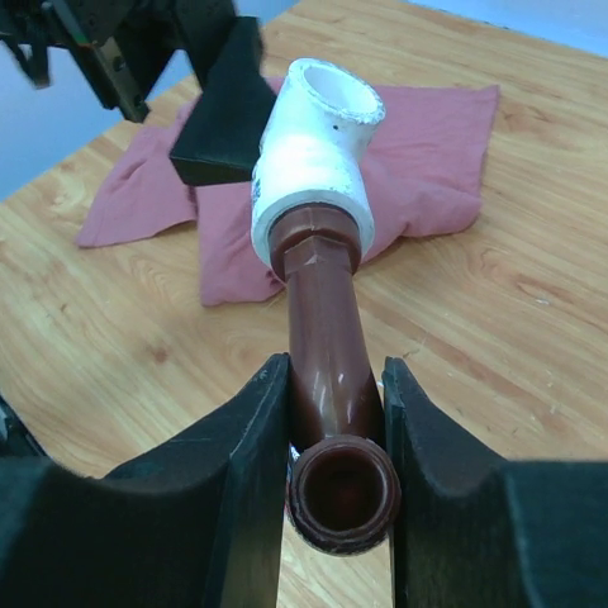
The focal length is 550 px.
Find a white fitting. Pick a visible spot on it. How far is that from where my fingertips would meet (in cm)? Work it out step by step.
Where the fingertips would meet: at (340, 372), depth ≈ 14.9 cm
White fitting: at (328, 113), depth ≈ 16.3 cm
Ahead = object depth - fingertip depth = 16.3 - 14.9 = 1.4 cm
Right of the fingertips ≈ -0.4 cm
Down from the fingertips ≈ -7.6 cm
Distance = √(ahead² + right² + down²) = √(1.4² + (-0.4)² + (-7.6)²) = 7.7 cm
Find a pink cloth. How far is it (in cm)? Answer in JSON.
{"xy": [421, 164], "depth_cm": 56.8}
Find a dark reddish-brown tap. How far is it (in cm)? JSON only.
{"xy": [342, 481], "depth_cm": 10.5}
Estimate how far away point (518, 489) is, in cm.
3.5
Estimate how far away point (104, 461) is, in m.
0.423
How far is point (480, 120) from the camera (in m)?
0.596
